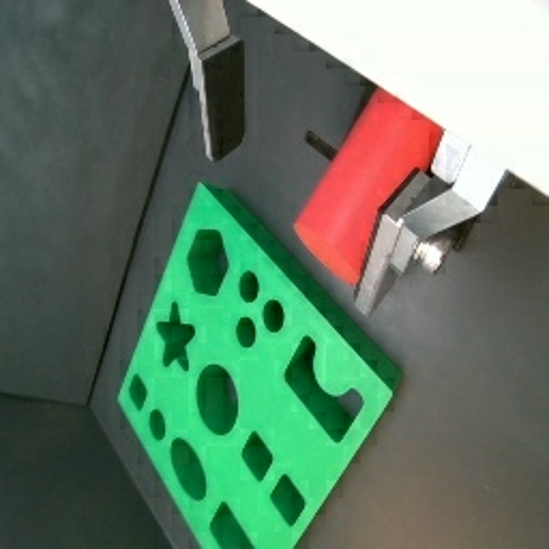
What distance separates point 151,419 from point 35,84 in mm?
306

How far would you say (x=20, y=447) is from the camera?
1.460 feet

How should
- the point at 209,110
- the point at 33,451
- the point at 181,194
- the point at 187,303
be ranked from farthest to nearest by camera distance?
the point at 33,451, the point at 181,194, the point at 187,303, the point at 209,110

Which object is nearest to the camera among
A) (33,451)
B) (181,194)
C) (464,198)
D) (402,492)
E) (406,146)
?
(464,198)

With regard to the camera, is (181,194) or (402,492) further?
(181,194)

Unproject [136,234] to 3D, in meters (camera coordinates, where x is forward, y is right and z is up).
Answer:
(0.456, -0.180, 0.043)

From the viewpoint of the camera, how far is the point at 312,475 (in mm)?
280

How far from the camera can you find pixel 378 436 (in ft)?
0.987

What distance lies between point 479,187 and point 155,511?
1.604 ft

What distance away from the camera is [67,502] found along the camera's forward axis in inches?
16.72

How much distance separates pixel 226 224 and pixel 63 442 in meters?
0.361

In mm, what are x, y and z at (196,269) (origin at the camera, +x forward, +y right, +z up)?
(352, -75, 6)

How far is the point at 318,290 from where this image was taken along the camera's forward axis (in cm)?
30.9

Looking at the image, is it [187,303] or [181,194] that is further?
[181,194]

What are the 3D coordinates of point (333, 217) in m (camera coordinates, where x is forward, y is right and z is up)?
(0.204, 0.040, 0.027)

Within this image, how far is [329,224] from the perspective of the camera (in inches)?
8.00

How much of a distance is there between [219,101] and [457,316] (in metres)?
0.228

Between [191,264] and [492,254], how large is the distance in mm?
268

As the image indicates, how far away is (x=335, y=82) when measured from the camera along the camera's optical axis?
1.028ft

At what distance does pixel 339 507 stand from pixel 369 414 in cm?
10.8

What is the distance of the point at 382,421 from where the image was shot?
29.8 cm

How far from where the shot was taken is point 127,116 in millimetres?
397
